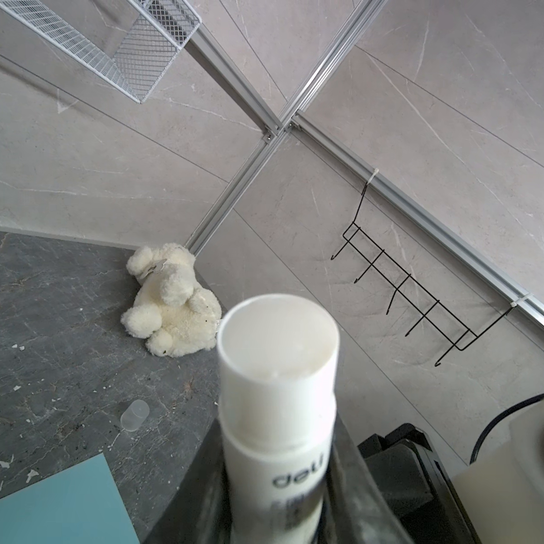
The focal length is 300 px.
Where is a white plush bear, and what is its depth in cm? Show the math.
Pixel: (174, 314)
Edge pixels: (167, 355), (178, 244)
Size in pixels = sqrt((178 - 167)^2 + (355 - 244)^2) = 112 px
Real size: about 20.6 cm
Distance from the camera = focal length * real size / size in pixels = 300 * 20.6 / 112 = 55.2 cm
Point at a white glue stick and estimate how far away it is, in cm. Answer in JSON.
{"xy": [295, 433], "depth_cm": 5.5}
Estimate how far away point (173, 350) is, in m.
0.512
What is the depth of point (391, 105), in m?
0.725
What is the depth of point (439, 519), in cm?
12.4
